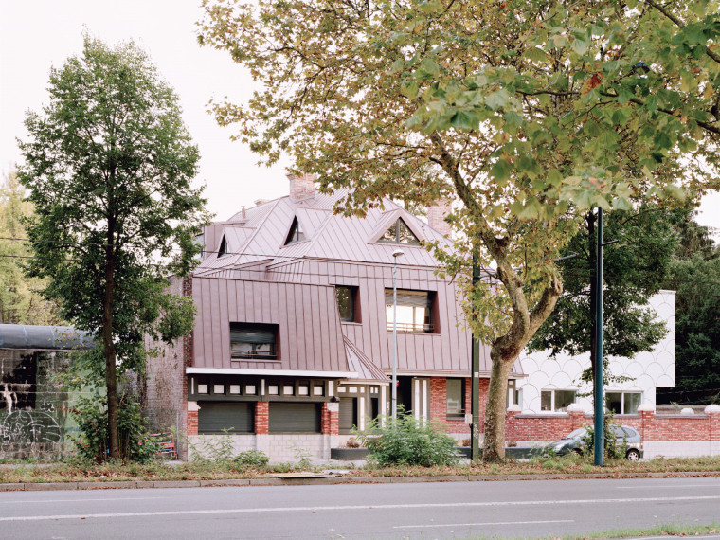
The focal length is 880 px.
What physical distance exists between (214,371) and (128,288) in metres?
9.83

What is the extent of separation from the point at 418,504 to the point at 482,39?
7.40 m

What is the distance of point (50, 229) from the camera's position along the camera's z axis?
21078mm

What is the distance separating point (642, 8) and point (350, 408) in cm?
2861

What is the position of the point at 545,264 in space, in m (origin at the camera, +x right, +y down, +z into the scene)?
(4.46, -0.13, 21.27)

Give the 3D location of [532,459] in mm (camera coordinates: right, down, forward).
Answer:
(4723, 5163, 24141)

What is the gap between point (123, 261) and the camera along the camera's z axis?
2200cm

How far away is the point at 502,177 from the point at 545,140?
95 centimetres

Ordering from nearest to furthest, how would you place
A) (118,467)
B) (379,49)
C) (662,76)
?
(662,76) < (379,49) < (118,467)

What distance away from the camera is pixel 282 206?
150 ft

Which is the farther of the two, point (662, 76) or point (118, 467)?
point (118, 467)

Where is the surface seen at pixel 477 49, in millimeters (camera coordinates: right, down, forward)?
(1997, -3760, 15086)

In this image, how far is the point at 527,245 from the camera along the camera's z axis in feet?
68.7

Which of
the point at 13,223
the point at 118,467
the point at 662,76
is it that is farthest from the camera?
the point at 13,223

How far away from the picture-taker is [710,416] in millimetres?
35906

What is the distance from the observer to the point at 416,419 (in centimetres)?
2322

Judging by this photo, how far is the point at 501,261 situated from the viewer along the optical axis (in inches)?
846

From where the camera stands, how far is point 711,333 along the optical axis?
61.4 metres

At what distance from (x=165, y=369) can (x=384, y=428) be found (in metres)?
13.7

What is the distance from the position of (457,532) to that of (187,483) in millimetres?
9396

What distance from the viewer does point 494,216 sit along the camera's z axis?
6.55 meters

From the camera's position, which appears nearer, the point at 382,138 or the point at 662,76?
the point at 662,76

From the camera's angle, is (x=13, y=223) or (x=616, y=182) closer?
(x=616, y=182)
